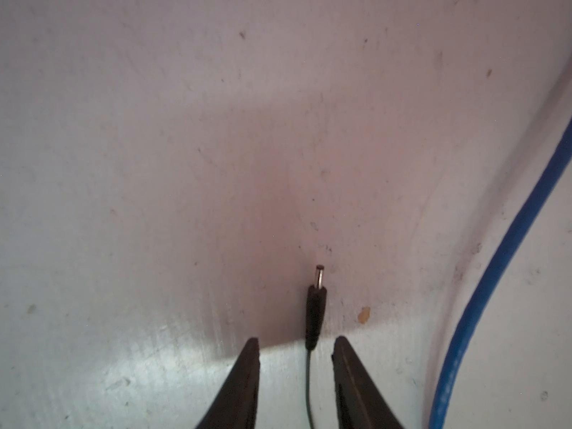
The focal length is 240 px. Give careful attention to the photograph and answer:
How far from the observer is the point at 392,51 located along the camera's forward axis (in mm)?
97

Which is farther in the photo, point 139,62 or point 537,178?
point 537,178

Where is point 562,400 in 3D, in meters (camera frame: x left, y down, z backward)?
(-0.161, 0.101, -0.135)

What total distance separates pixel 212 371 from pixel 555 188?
0.18 metres

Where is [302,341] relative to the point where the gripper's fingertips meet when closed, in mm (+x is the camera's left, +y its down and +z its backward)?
(-6, 3, -13)

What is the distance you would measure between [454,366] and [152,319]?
137mm

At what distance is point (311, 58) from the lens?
9.3cm

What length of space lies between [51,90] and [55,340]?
8.5 centimetres

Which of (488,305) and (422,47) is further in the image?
(488,305)

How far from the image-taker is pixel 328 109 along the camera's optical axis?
96mm

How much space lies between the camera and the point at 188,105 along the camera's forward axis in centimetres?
8.9

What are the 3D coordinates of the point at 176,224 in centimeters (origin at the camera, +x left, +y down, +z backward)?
(4.2, 0.4, -9.4)

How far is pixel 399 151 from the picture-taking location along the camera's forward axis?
10.2cm

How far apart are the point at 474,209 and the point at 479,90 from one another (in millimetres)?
50

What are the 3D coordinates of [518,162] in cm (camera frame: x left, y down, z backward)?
(-11.1, -2.3, -11.1)

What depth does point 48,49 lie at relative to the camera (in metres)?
0.08

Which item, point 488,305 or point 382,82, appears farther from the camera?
point 488,305

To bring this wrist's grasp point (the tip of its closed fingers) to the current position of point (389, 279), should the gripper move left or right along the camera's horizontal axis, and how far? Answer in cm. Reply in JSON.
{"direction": "right", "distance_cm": 4.6}

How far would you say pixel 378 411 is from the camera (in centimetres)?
5.9

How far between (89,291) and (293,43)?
0.383 feet

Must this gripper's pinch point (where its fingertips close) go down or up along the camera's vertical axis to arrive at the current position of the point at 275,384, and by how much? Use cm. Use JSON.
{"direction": "down", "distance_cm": 2.2}

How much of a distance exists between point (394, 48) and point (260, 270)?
0.10m

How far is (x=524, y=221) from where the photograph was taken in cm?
9.9

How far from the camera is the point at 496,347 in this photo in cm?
12.3

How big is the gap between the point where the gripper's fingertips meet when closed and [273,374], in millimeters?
23
